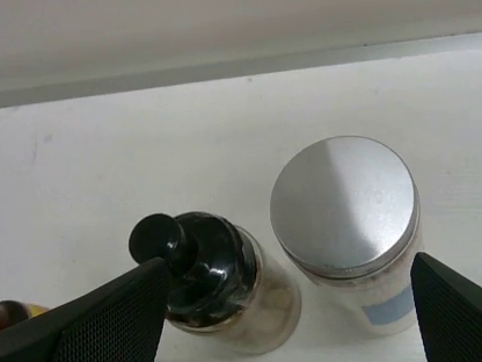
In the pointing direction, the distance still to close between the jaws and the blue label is 0.026m.
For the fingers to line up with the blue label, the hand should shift 0.044m right.
